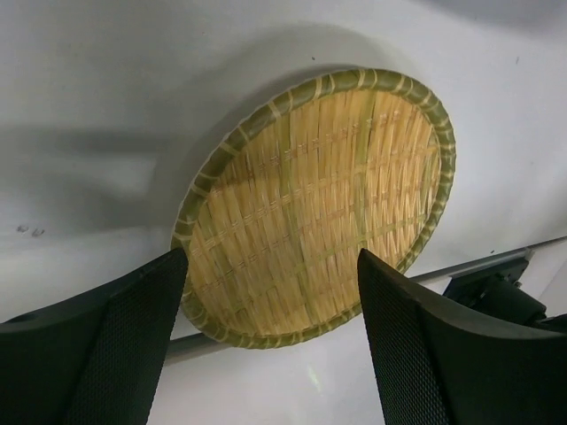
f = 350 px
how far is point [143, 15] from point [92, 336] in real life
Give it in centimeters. 10.3 cm
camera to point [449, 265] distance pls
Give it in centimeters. 36.0 cm
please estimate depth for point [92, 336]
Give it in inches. 3.1 in
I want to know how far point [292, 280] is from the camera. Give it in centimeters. 21.8 cm
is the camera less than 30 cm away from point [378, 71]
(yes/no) yes
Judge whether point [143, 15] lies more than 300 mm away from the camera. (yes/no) no
